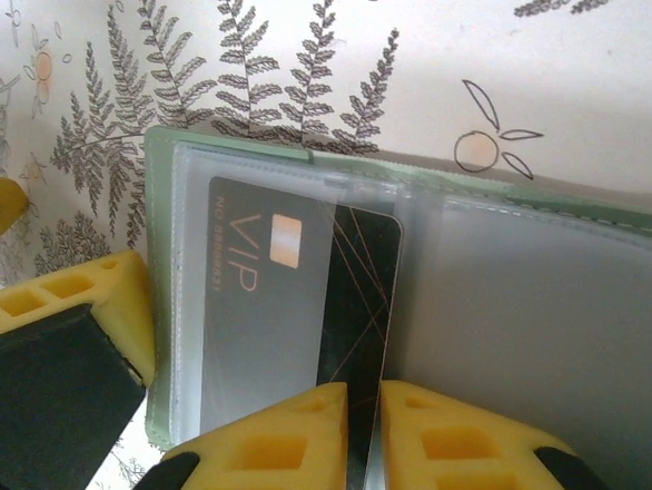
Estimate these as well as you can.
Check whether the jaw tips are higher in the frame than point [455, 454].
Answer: yes
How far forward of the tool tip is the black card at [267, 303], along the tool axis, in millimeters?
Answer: about 25 millimeters
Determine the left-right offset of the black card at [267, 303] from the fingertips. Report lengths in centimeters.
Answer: left 2.5 centimeters
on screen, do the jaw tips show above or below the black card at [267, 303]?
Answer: below
